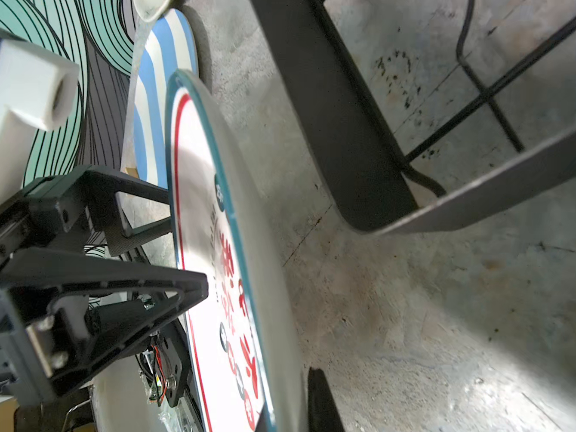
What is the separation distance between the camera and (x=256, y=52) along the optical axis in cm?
22.3

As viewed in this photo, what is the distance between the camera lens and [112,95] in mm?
523

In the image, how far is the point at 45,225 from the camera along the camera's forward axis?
0.542 ft

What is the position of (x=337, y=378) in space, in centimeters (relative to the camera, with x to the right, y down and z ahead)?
(2.9, 8.9, 16.9)

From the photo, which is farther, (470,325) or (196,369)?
(196,369)

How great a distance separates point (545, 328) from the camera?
0.10 m

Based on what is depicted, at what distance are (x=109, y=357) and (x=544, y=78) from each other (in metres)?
0.21

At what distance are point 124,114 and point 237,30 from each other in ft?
1.32

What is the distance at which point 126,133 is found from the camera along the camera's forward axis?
1.627 ft

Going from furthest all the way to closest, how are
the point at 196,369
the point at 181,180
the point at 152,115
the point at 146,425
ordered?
1. the point at 146,425
2. the point at 152,115
3. the point at 196,369
4. the point at 181,180

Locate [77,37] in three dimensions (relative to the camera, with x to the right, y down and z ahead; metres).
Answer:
(-0.327, -0.260, 0.464)

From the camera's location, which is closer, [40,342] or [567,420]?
[567,420]

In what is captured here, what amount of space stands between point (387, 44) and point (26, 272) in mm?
182

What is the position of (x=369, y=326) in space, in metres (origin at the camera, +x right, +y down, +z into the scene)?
(0.044, 0.055, 0.152)

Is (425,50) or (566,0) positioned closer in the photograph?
(566,0)

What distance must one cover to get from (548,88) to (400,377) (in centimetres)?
12.7

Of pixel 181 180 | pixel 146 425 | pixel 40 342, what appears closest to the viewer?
pixel 40 342

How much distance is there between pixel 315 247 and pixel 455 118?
0.322 feet

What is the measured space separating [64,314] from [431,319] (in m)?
0.16

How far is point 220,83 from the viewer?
265 mm

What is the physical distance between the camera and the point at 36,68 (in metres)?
0.13

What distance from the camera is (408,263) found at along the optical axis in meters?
0.14

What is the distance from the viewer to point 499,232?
10.9cm
